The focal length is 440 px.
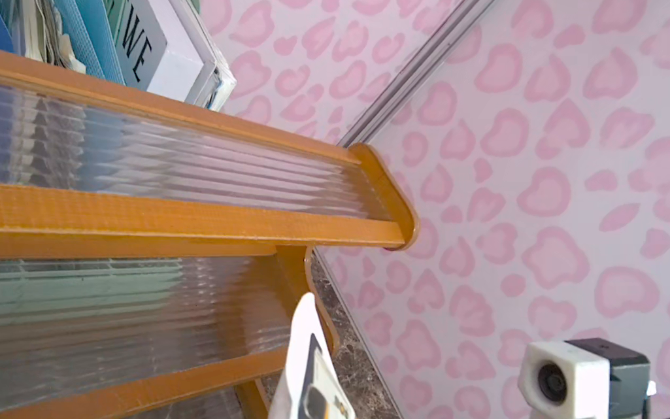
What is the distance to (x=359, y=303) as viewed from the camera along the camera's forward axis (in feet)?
2.961

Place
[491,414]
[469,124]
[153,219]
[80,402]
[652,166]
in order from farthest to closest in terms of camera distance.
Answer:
[469,124] > [491,414] > [652,166] > [80,402] > [153,219]

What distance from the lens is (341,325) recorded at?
2.550 feet

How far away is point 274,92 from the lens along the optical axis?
0.731 meters

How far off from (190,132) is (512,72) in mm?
647

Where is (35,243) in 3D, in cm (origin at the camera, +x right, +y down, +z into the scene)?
(-12.3, 1.3, 16.4)

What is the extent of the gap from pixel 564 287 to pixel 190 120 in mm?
635

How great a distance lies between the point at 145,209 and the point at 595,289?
0.681m

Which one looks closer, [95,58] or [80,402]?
[80,402]

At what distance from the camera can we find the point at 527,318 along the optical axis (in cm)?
73.5

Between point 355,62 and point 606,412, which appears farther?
point 355,62

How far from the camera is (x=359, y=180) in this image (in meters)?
0.411

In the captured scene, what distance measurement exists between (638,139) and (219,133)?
62.2 cm

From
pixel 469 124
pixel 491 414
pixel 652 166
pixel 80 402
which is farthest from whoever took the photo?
pixel 469 124

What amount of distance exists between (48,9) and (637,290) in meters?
0.757

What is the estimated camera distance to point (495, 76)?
0.800m

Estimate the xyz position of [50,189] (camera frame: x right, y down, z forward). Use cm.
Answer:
(-12.0, -0.8, 17.2)

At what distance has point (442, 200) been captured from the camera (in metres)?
0.830

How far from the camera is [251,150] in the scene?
31.3 cm

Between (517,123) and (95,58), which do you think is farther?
(517,123)

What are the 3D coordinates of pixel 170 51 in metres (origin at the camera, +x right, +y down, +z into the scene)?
(-0.134, -0.117, 0.359)

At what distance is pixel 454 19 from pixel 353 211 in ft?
1.850

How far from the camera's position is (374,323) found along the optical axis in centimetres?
88.3
